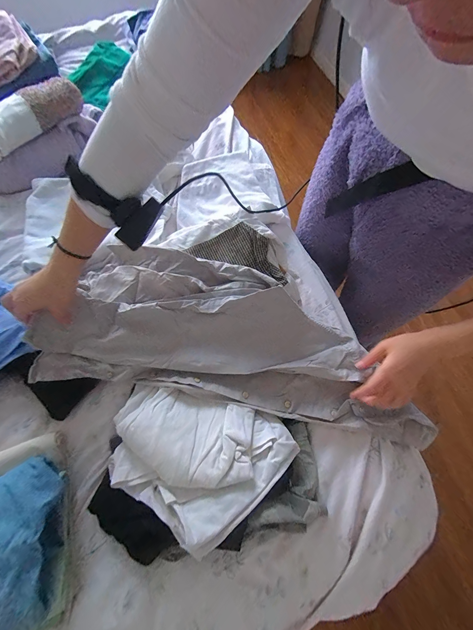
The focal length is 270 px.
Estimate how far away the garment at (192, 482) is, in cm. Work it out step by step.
Endpoints: (131, 394), (256, 505)
Real size ≈ 27.3 cm
Apparent size = sqrt((256 - 131)^2 + (505 - 394)^2) = 167 px
Depth = focal length * real size / apparent size = 270 * 27.3 / 167 = 44.1 cm
